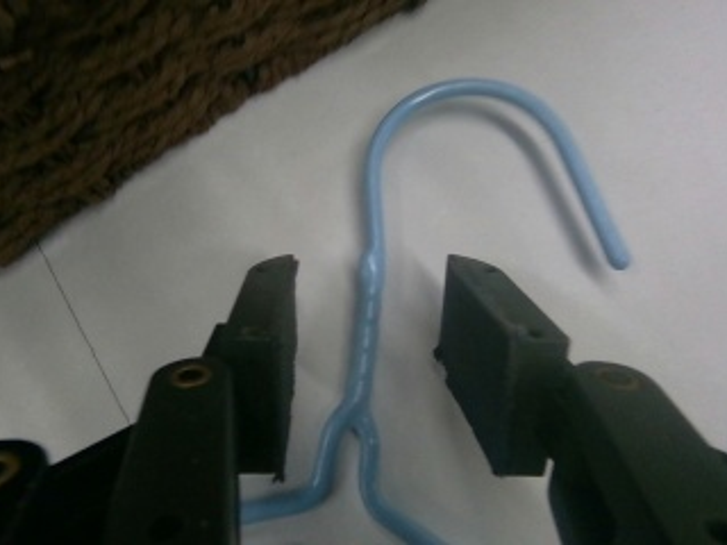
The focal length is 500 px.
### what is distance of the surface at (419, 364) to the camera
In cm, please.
I'd say 11.2 cm.

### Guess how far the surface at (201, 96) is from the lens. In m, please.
It's about 0.113 m away.

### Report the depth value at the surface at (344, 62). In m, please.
Close to 0.131 m.

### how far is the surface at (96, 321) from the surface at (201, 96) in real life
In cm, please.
Just about 5.9 cm.

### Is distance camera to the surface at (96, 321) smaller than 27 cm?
yes

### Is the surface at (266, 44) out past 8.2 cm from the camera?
yes

